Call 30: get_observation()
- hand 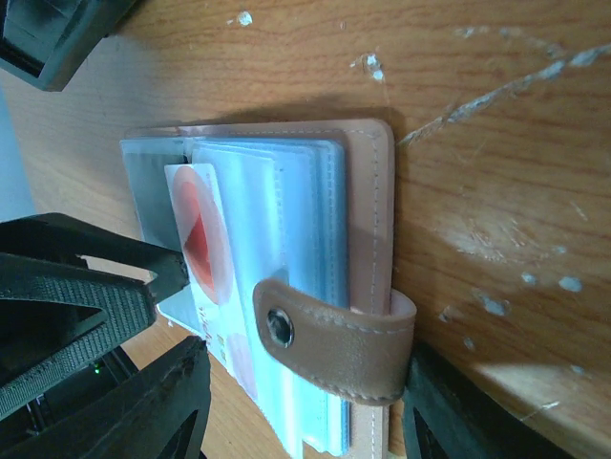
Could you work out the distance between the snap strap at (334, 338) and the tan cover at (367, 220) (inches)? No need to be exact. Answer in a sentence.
In the real scene, the snap strap at (334, 338) and the tan cover at (367, 220) are separated by 1 inch, point to point.
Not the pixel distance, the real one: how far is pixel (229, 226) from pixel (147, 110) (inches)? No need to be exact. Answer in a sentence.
As the crow flies, pixel (229, 226) to pixel (147, 110) is 4 inches.
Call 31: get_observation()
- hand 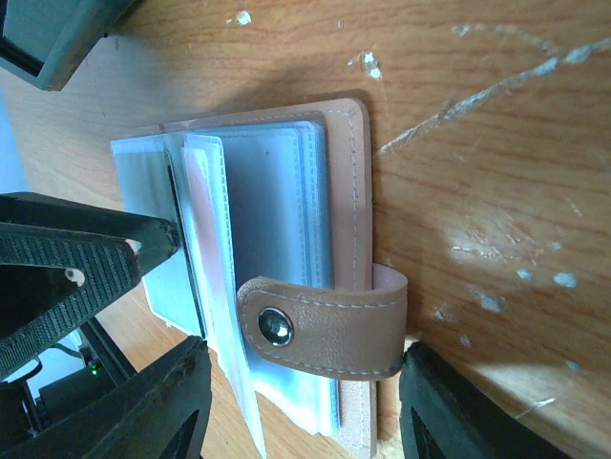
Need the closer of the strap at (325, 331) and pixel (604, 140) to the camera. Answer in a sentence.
Out of the strap at (325, 331) and pixel (604, 140), closest to the camera is pixel (604, 140).
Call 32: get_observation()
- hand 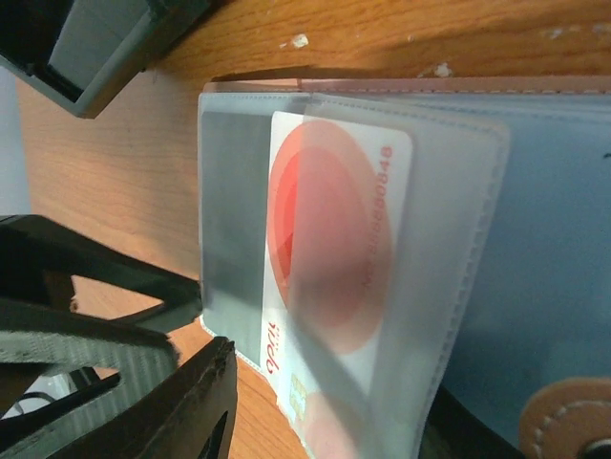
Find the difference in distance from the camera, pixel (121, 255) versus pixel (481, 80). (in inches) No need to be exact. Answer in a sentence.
The depth of pixel (121, 255) exceeds that of pixel (481, 80) by 3 inches.
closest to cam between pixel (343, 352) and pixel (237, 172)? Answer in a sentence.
Measured from the camera, the closer of pixel (343, 352) and pixel (237, 172) is pixel (343, 352).
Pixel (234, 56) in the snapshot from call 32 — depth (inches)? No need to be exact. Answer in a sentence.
The distance from the camera to pixel (234, 56) in the snapshot from call 32 is 5 inches.
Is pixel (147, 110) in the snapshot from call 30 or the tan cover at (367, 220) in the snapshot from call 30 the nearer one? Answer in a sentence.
Measured from the camera, the closer of pixel (147, 110) in the snapshot from call 30 and the tan cover at (367, 220) in the snapshot from call 30 is the tan cover at (367, 220) in the snapshot from call 30.
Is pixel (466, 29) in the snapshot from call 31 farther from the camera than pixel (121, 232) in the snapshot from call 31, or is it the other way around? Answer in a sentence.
Of pixel (466, 29) in the snapshot from call 31 and pixel (121, 232) in the snapshot from call 31, the one farther from the camera is pixel (121, 232) in the snapshot from call 31.
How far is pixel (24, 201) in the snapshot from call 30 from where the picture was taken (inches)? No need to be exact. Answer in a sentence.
Relative to the camera, pixel (24, 201) in the snapshot from call 30 sits at a depth of 22 inches.
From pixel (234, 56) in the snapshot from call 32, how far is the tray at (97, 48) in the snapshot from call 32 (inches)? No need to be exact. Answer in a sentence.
distance from pixel (234, 56) in the snapshot from call 32 to the tray at (97, 48) in the snapshot from call 32 is roughly 2 inches
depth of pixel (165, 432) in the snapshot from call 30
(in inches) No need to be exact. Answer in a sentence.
Measured from the camera, pixel (165, 432) in the snapshot from call 30 is 3 inches away.
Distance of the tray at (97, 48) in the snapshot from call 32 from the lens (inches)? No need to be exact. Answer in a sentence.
The distance from the camera to the tray at (97, 48) in the snapshot from call 32 is 5 inches.
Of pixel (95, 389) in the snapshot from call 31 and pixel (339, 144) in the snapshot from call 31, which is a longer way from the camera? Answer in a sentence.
When pixel (95, 389) in the snapshot from call 31 and pixel (339, 144) in the snapshot from call 31 are compared by camera distance, the farther is pixel (95, 389) in the snapshot from call 31.
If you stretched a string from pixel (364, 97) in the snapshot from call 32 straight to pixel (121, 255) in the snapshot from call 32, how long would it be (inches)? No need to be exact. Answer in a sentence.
From pixel (364, 97) in the snapshot from call 32 to pixel (121, 255) in the snapshot from call 32 it is 4 inches.
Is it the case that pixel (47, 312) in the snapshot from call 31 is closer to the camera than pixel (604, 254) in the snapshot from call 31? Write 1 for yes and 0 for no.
0
